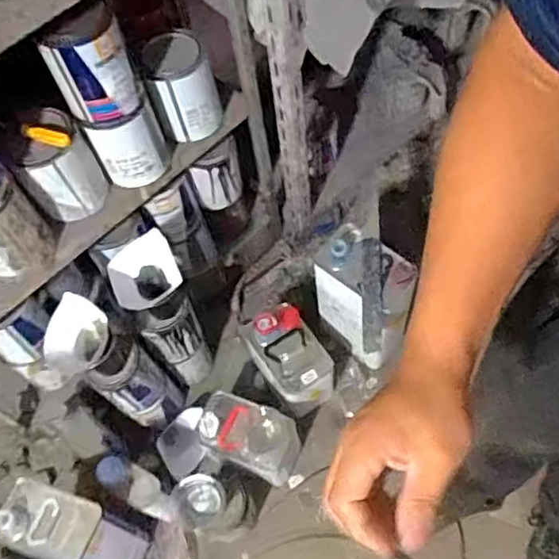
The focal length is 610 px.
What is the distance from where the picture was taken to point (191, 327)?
1217 millimetres

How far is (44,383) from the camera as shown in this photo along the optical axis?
4.059ft

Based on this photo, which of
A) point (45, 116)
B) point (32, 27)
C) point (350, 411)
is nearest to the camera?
point (32, 27)

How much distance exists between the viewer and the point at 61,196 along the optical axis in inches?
38.42

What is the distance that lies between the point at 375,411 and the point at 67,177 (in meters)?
0.744

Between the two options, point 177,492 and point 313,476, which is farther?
point 313,476

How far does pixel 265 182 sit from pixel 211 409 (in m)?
0.548

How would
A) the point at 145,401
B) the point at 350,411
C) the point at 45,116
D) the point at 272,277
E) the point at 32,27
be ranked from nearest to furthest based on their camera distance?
the point at 32,27 → the point at 45,116 → the point at 145,401 → the point at 350,411 → the point at 272,277

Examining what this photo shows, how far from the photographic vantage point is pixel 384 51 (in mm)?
1476

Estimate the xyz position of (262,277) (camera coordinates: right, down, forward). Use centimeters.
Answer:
(-3.9, -0.3, 148.3)

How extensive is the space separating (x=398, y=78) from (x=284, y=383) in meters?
0.799

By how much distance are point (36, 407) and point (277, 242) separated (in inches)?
25.51

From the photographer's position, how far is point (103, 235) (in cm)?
105.5

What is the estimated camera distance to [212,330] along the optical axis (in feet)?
4.695

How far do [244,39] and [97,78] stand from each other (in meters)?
0.273

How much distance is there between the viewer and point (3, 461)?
4.430 feet

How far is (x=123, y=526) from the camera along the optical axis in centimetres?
117.4

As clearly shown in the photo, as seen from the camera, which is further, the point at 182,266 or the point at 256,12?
the point at 182,266

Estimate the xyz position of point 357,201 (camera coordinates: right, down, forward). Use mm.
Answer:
(200, -193, 1570)

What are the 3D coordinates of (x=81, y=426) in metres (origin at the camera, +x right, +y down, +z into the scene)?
(-0.371, 0.277, 1.147)

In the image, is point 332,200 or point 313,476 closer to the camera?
point 313,476

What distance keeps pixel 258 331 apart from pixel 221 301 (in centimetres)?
26.5

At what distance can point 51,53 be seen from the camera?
0.823 metres
